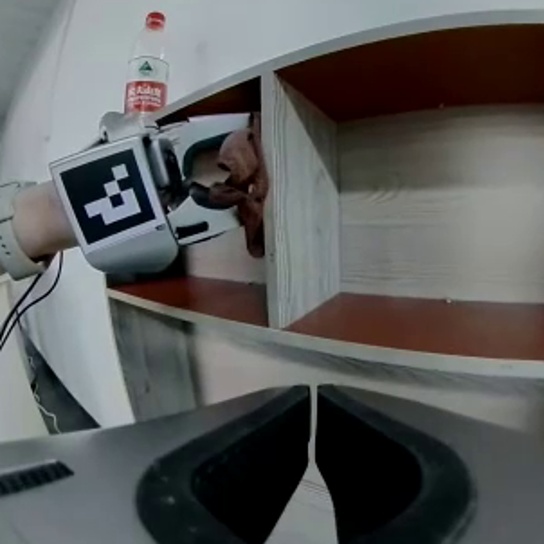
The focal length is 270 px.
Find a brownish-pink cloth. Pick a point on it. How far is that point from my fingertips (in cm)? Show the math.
Where the fingertips would meet: pixel (291, 384), depth ≈ 10.7 cm
Brownish-pink cloth: pixel (242, 159), depth ≈ 18.3 cm
Forward = object depth - fingertip depth = 18.3 - 10.7 = 7.6 cm
Right of the fingertips ≈ -4.0 cm
Down from the fingertips ≈ -12.1 cm
Straight-line distance = √(forward² + right² + down²) = √(7.6² + (-4.0)² + (-12.1)²) = 14.8 cm
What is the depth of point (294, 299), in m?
0.227
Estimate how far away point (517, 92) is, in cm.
19.0
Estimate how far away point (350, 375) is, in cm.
32.7
